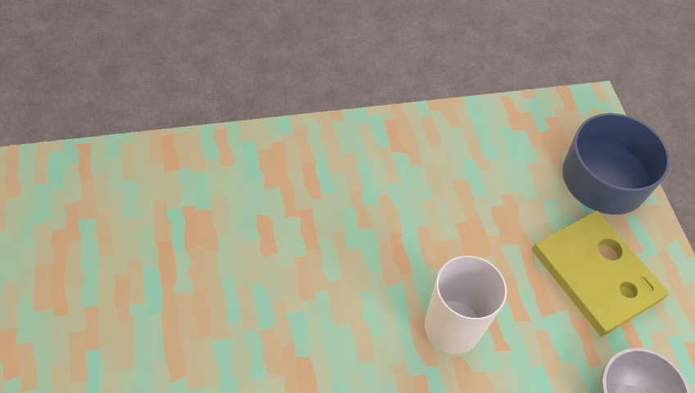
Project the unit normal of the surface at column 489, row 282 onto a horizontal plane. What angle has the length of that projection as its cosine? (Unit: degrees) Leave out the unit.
2
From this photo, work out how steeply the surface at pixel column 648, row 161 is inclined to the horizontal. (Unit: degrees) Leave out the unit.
87
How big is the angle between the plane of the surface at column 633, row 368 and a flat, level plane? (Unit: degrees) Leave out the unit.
51
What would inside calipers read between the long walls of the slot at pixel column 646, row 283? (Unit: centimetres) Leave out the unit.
0.7
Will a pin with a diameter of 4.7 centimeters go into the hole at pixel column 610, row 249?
No
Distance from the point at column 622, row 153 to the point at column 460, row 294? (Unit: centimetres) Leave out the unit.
28.0
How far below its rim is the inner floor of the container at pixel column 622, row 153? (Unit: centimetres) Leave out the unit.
4.5
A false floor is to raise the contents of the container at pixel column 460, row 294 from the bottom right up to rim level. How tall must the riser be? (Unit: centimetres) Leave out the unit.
8.3
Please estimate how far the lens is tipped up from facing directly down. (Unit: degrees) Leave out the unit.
33
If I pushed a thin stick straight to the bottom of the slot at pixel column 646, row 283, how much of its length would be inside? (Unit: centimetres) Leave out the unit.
0.3
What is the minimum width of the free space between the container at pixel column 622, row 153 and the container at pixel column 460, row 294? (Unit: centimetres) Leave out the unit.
18.3
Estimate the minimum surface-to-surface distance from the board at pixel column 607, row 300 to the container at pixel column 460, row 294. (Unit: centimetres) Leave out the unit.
9.5
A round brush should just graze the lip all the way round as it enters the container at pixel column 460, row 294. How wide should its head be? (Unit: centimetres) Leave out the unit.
6.0
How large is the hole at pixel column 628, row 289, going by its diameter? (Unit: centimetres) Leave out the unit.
1.8
